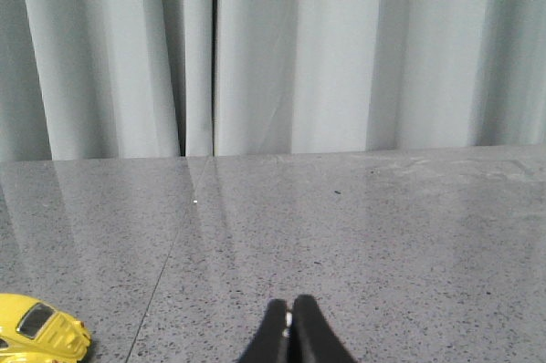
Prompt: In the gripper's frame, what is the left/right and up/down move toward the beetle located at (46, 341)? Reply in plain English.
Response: Slide 13.1cm to the left and 7.8cm down.

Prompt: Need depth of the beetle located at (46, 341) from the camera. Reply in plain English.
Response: About 23.8cm from the camera.

